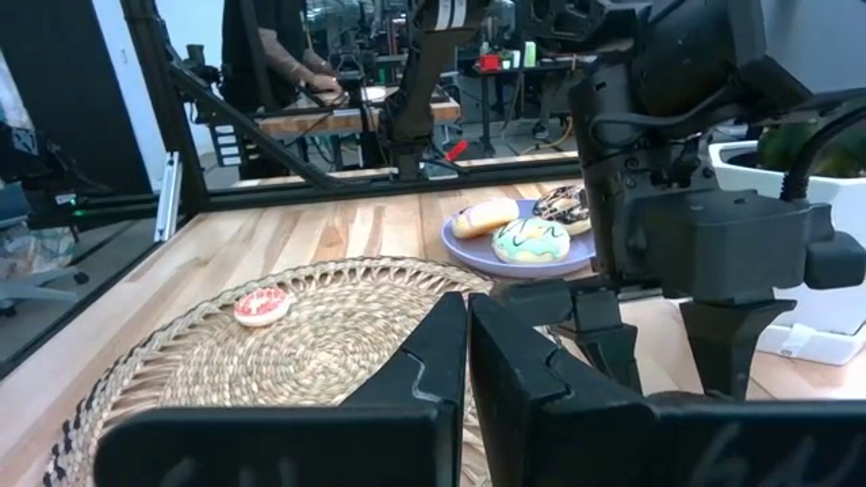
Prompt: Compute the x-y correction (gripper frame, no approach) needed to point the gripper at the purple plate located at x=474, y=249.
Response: 0.037 m to the right; 0.130 m down

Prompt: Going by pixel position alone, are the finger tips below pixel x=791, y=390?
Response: No

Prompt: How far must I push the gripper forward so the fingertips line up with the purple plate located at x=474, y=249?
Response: Approximately 0.382 m

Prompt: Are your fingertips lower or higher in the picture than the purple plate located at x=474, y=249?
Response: Lower

